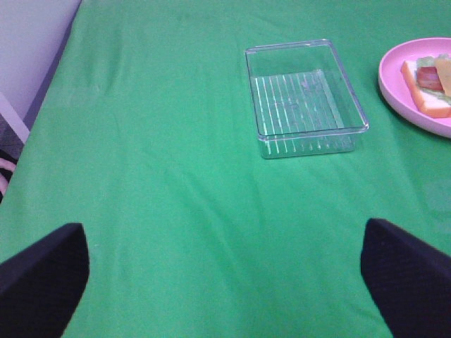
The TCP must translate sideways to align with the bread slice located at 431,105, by 27.8 cm right.
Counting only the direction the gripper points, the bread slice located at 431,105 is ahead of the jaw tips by 34.8 cm.
